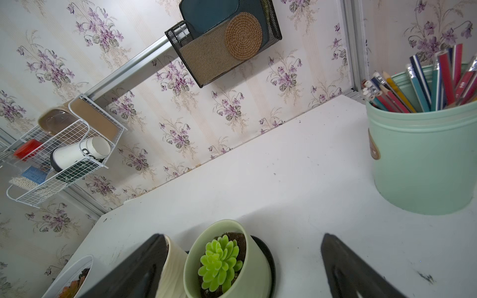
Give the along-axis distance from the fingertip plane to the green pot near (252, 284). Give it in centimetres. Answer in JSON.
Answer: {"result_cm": 5.3}
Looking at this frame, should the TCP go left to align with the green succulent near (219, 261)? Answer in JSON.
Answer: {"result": true}
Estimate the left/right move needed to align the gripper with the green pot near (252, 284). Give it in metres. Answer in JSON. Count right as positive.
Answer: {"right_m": 0.014}
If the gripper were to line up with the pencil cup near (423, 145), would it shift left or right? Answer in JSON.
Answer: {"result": "right"}
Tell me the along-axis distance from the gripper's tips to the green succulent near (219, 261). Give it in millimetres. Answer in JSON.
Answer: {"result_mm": 72}
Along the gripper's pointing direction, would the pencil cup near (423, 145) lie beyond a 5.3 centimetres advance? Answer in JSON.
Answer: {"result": true}
